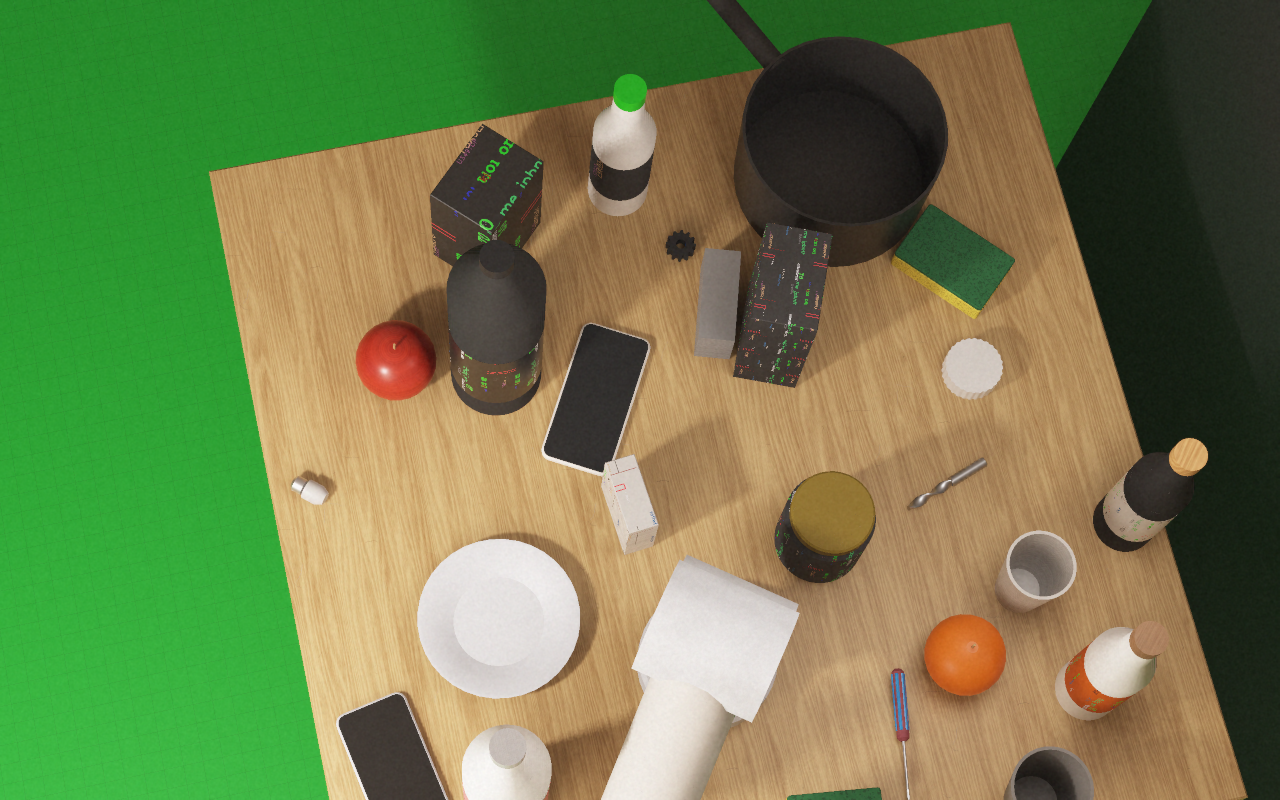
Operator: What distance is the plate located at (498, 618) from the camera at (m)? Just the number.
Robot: 2.20
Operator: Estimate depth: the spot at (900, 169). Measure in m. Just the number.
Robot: 2.36
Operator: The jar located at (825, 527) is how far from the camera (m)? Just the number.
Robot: 2.13
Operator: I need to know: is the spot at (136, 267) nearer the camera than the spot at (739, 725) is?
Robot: Nope.
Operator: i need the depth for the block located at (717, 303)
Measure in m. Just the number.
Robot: 2.25
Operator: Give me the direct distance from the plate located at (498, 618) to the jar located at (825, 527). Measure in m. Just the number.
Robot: 0.32
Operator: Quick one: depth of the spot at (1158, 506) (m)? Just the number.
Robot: 2.12
